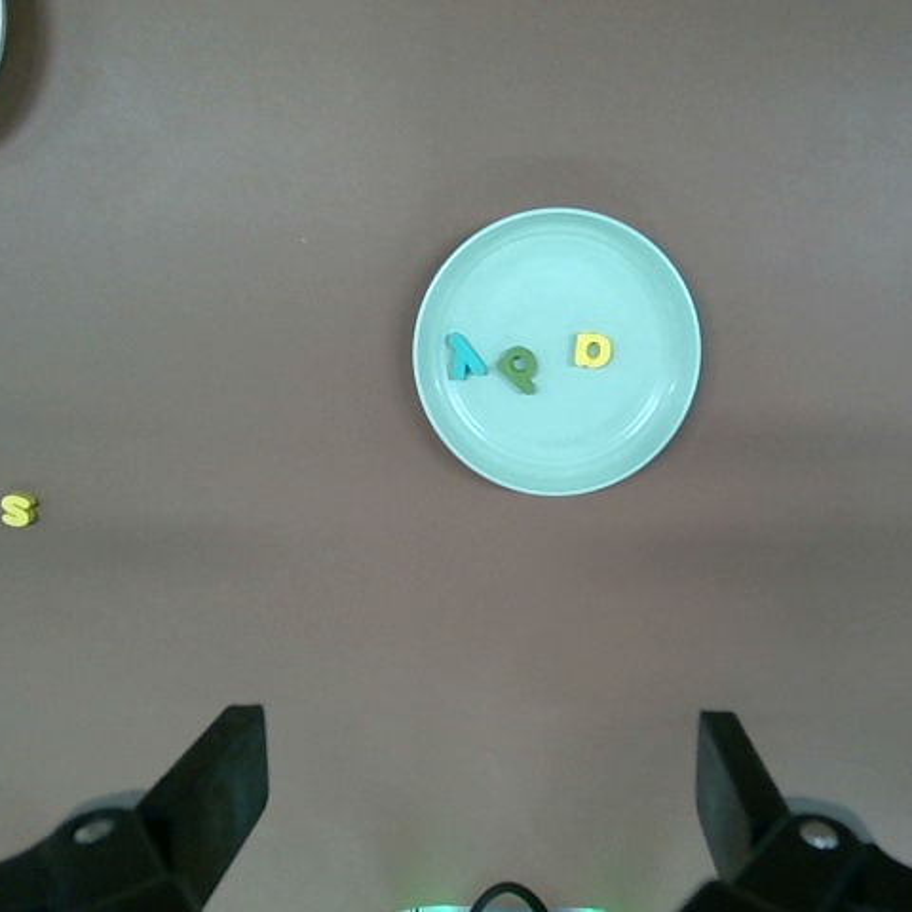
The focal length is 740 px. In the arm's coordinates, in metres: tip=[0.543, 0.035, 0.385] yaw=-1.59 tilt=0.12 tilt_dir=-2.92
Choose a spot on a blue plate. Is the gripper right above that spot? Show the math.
Blue plate: pixel (542, 276)
Going straight down, the gripper lands at: (501, 418)
Error right in the picture ≈ 0.031 m
Error up in the picture ≈ 0.101 m
Picture right, in the arm's axes = (cos(yaw), sin(yaw)) = (cos(-1.59), sin(-1.59)) = (-0.019, -1.000)
Picture up, in the arm's axes = (-sin(yaw), cos(yaw)) = (1.000, -0.019)
Move = error right × picture right + error up × picture up = 0.031 × (-0.019, -1.000) + 0.101 × (1.000, -0.019) = (0.100, -0.033) m
New position = tip + move = (0.543, 0.035) + (0.100, -0.033) = (0.643, 0.002) m
Distance to move = √(0.100² + (-0.033)²) = 0.105 m
Lined up (within 0.02 m)? 0.105 ≥ 0.02, so no
